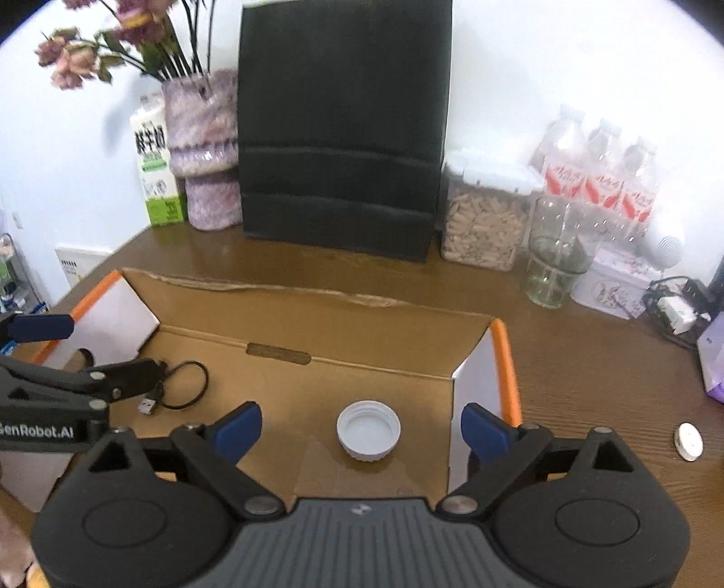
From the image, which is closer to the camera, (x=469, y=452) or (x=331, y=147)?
(x=469, y=452)

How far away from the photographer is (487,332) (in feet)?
0.730

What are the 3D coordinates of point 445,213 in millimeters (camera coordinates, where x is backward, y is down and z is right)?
(-372, -133, 98)

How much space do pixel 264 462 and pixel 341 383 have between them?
8.6 cm

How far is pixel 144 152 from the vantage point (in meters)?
0.404

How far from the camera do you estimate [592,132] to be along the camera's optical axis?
1.021ft

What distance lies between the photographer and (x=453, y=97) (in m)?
0.357

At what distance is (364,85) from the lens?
0.946 feet

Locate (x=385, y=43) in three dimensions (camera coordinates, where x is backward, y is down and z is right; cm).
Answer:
(-25.1, -28.8, 2.3)

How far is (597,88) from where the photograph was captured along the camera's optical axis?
10.85 inches

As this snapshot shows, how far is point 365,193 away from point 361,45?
0.176 metres

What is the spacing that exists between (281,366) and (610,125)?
49.1 cm

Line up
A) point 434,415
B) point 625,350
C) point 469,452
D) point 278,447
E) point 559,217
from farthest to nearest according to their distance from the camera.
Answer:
point 559,217
point 625,350
point 434,415
point 278,447
point 469,452

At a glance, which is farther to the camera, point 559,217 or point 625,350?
point 559,217

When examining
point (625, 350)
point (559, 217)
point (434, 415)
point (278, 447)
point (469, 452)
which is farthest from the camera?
point (559, 217)

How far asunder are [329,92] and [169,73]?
22.9 centimetres

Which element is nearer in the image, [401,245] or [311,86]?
[311,86]

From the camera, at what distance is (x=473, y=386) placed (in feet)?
0.724

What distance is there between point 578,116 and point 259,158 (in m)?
0.406

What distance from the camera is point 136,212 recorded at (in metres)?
0.621

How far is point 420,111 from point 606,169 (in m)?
0.263

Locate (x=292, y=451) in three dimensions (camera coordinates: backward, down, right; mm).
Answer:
(-217, 86, -49)

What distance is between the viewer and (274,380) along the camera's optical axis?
0.855 feet
